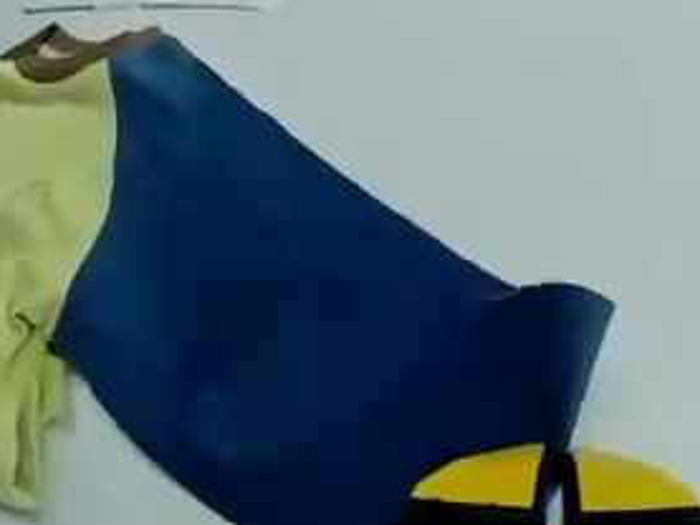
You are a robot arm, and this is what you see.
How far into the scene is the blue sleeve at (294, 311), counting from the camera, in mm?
189 mm
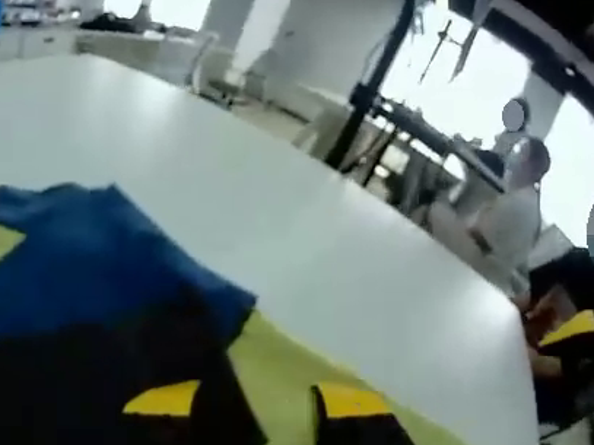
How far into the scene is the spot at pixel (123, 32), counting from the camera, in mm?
1837 mm
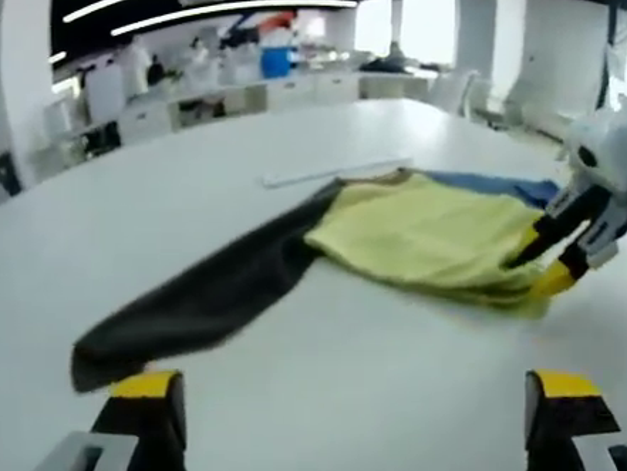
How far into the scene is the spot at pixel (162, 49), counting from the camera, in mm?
4427 mm
